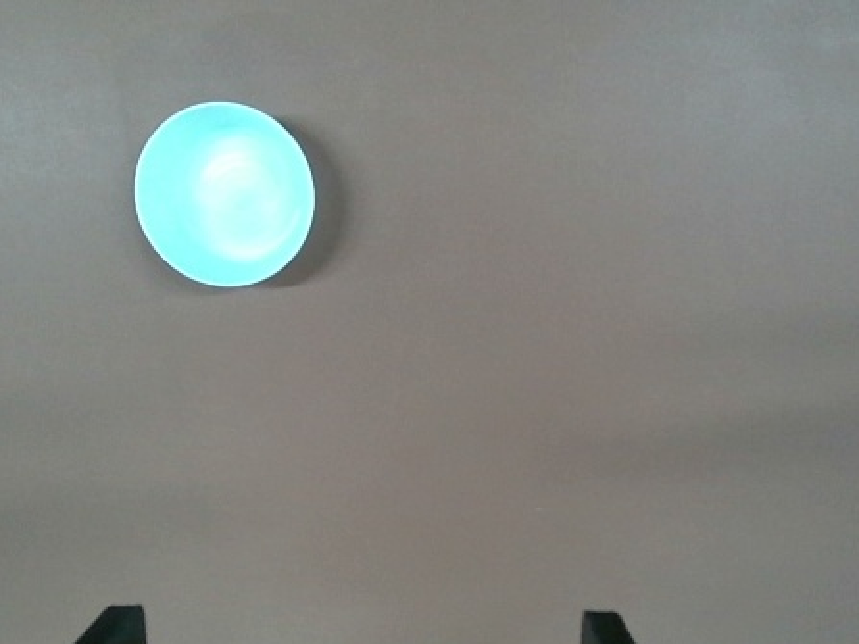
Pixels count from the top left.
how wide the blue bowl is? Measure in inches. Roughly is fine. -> 5in
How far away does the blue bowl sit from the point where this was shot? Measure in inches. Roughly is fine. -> 21in
